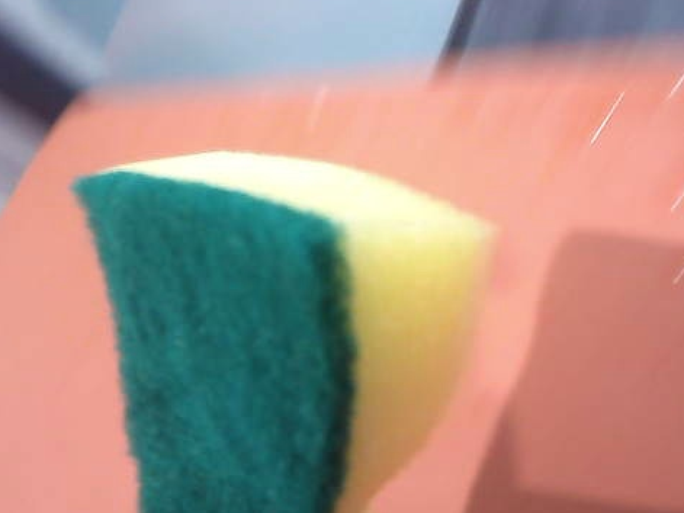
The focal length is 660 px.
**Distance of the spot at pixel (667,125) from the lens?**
Close to 255 millimetres.

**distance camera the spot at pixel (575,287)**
The spot at pixel (575,287) sits about 244 millimetres away.

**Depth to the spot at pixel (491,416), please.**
239 millimetres, roughly.

